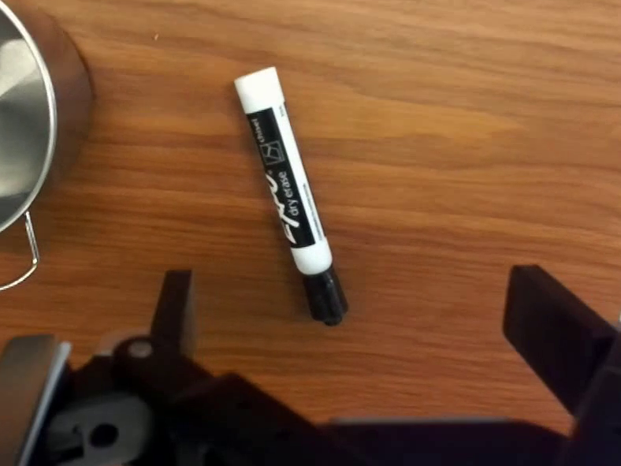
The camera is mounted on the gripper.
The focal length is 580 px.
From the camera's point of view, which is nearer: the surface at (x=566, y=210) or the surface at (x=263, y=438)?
The surface at (x=263, y=438).
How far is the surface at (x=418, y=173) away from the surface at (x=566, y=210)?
Approx. 77 millimetres.
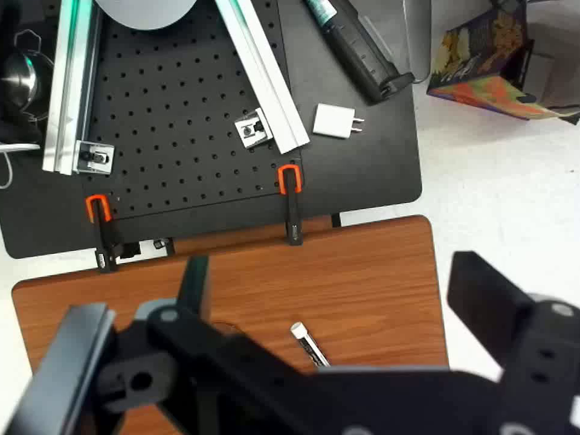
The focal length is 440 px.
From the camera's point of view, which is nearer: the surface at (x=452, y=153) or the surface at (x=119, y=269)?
The surface at (x=119, y=269).
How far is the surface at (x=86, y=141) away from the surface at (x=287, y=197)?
Approx. 290 millimetres.
